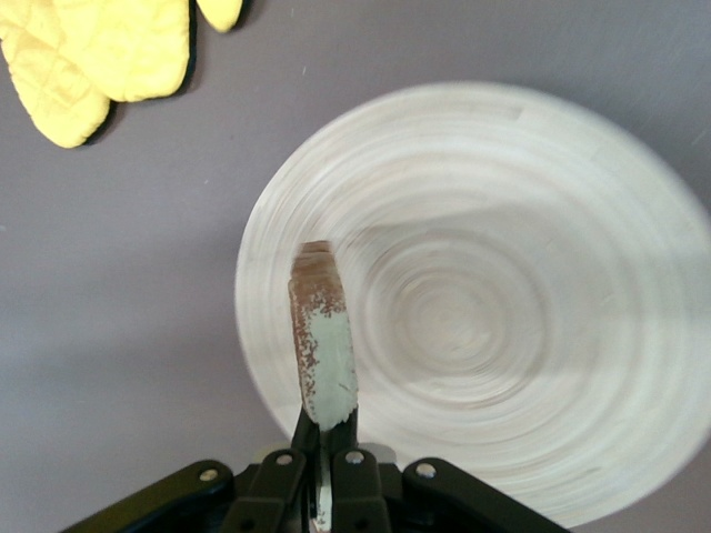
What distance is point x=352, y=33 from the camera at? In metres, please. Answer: 0.280 metres.
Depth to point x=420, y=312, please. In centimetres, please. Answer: Somewhere near 30.4 centimetres.
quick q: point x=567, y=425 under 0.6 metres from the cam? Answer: Yes
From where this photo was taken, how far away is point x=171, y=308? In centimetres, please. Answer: 39.7 centimetres from the camera.
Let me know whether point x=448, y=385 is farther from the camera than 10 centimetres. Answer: Yes
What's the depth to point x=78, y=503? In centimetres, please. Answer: Looks like 53.7 centimetres.
